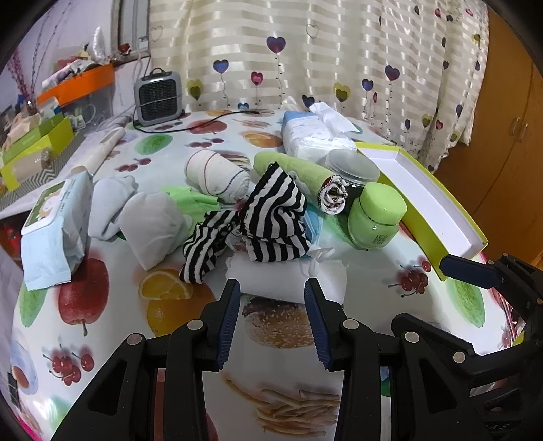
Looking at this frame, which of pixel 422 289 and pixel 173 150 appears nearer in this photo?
pixel 422 289

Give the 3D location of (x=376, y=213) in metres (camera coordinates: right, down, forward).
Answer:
(0.102, -0.016, 0.184)

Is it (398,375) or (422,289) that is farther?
(422,289)

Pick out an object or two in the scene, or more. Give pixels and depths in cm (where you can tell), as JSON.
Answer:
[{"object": "black-and-white striped cloth", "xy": [271, 217], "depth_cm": 14.2}, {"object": "tissue pack", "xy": [315, 132], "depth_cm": 25.6}, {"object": "green jar", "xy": [376, 217], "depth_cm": 18.5}, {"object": "small heater", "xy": [156, 98], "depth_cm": 36.9}, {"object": "rolled white cloth", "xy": [217, 176], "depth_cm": 21.7}, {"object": "clear jar", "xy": [353, 169]}]

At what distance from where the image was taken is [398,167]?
37.5 centimetres

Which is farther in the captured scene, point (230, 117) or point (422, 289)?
point (230, 117)

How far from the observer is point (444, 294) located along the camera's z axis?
0.602ft

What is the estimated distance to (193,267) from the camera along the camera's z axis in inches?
6.08

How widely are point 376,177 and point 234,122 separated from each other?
352 millimetres

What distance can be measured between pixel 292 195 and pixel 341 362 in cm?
11.6

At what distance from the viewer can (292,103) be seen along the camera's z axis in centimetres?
63.4

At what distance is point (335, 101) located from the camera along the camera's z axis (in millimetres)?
639

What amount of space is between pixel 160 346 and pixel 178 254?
13.6 cm

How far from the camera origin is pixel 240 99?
0.565 metres

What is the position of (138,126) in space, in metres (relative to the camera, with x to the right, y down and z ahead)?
(-0.350, -0.274, 0.420)

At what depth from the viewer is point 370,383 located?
4.6 centimetres

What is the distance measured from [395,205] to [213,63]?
61.5cm

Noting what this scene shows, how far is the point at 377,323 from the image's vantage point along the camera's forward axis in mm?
162
